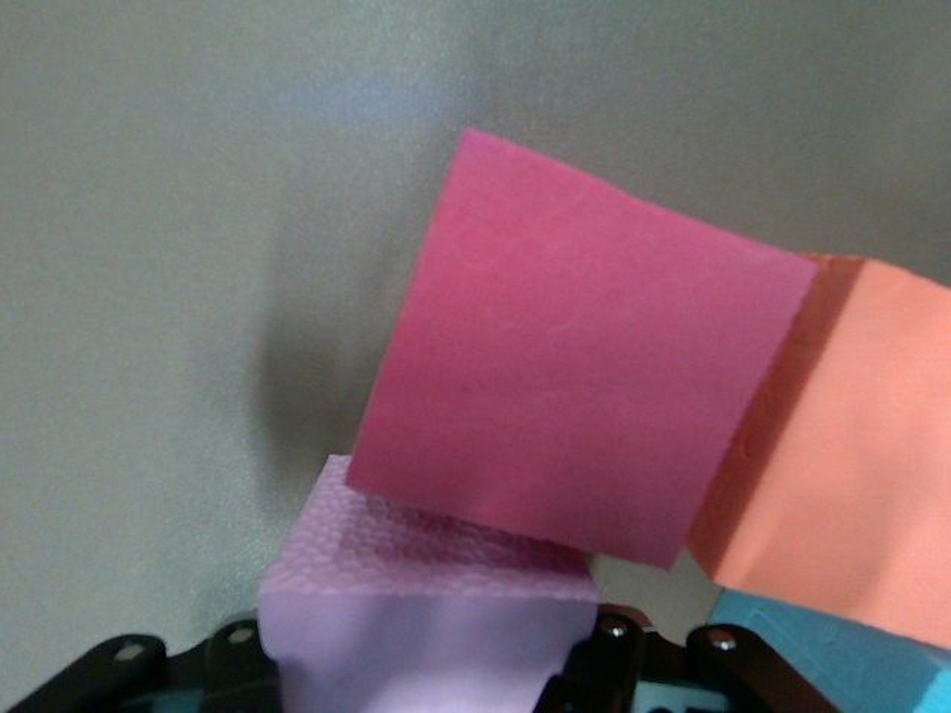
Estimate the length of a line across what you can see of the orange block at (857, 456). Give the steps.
Real span ≈ 6.2 cm
Edge pixels: (815, 608), (908, 274)
Apparent span = √((908 - 815)² + (608 - 274)²) = 347 px
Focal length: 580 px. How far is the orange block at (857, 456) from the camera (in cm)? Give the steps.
Distance from the camera = focal length · real span / apparent span = 580 · 6.2 / 347 = 10.4 cm
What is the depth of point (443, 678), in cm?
10.4
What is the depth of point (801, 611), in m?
0.144
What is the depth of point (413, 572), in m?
0.104
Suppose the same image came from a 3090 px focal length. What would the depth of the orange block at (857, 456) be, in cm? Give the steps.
Distance from the camera = focal length · real span / apparent span = 3090 · 6.2 / 347 = 55.2 cm
